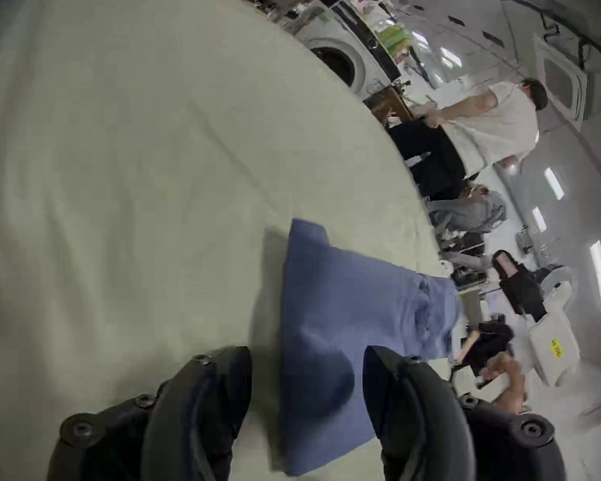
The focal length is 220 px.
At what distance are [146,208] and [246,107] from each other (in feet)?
0.421

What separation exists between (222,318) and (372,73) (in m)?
1.395

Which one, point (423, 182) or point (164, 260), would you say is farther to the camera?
point (423, 182)

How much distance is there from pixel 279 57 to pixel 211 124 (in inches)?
10.68

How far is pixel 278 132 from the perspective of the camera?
186 mm

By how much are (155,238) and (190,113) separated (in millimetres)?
90

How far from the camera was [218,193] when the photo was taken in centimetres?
11.7

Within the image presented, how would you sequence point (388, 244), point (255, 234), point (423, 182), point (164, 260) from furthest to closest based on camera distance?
point (423, 182), point (388, 244), point (255, 234), point (164, 260)

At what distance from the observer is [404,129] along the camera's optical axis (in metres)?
1.086

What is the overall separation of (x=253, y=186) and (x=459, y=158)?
1282 mm

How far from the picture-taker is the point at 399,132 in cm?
111.0

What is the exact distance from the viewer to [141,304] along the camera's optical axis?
7.0cm

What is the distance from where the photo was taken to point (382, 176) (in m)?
0.436

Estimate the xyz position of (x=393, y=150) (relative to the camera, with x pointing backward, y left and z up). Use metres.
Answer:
(-0.881, -0.410, 0.405)

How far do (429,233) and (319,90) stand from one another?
668 millimetres

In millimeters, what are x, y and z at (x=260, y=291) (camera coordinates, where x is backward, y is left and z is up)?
(-117, 22, -28)

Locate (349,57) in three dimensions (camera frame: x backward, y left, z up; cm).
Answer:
(-90.6, -25.4, 98.3)

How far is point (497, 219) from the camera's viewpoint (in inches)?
45.62

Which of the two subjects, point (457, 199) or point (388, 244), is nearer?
point (388, 244)

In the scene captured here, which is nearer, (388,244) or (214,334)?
(214,334)

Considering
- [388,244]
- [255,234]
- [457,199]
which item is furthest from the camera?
[457,199]

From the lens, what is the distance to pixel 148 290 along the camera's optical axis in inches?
2.93

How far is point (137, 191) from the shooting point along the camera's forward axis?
0.269 feet
